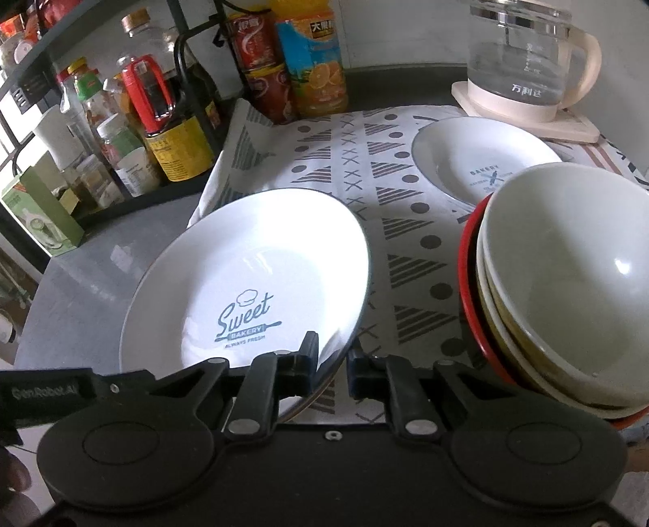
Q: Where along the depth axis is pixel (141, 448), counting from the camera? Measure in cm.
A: Maybe 4 cm.
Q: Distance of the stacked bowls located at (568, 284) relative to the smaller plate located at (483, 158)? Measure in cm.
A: approx 19 cm
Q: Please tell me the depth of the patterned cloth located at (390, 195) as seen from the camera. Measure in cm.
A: 30 cm from the camera.
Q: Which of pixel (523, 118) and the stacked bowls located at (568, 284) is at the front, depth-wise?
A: The stacked bowls located at (568, 284) is closest.
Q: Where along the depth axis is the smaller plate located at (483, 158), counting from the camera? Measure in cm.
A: It's roughly 31 cm from the lens.
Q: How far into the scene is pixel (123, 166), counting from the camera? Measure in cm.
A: Approximately 34 cm.
